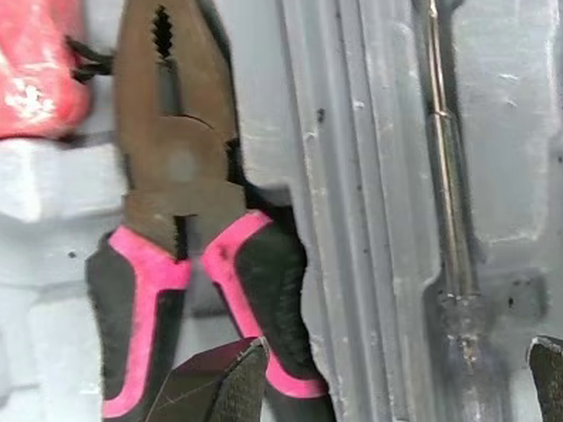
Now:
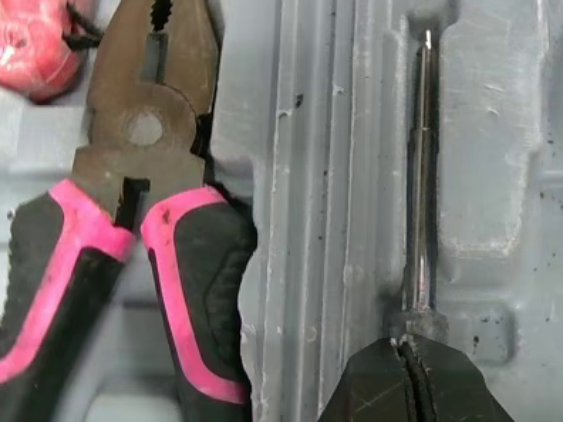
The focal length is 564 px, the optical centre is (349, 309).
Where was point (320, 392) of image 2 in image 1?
[389, 387]
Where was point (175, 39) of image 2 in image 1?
[184, 64]
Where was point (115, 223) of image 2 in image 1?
[177, 260]
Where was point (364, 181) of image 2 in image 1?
[396, 188]
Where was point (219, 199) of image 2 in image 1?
[264, 221]
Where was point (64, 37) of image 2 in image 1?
[73, 75]
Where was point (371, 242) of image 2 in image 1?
[412, 246]
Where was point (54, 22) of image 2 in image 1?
[61, 63]
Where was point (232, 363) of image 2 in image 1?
[306, 364]
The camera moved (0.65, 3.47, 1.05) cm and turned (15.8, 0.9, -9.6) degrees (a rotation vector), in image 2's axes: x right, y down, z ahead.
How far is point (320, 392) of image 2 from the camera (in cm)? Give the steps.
Same point in image 1: (389, 387)
Lens distortion: small
Without the rotation = (389, 387) rotated by (-15.8, -0.9, 9.6) degrees = (355, 561)
Shift in y = 561 − 392 = 169 px
Pixels from centre = 561 − 309 = 252 px
Depth = (focal length × move down − pixels from centre × move ahead) ÷ shift = (564 × 3.47 − 252 × 1.05) ÷ 169 = (1957.08 − 264.6) ÷ 169 = 1692.48 ÷ 169 = 10.0 cm
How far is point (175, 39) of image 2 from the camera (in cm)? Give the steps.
Same point in image 1: (184, 64)
Lens distortion: small
Without the rotation = (184, 64) rotated by (-15.8, -0.9, 9.6) degrees = (216, 209)
Shift in y = 209 − 39 = 170 px
Pixels from centre = 209 − 309 = -100 px
Depth = (focal length × move down − pixels from centre × move ahead) ÷ shift = (564 × 3.47 − (-100) × 1.05) ÷ 170 = (1957.08 − (-105)) ÷ 170 = 2062.08 ÷ 170 = 12.1 cm
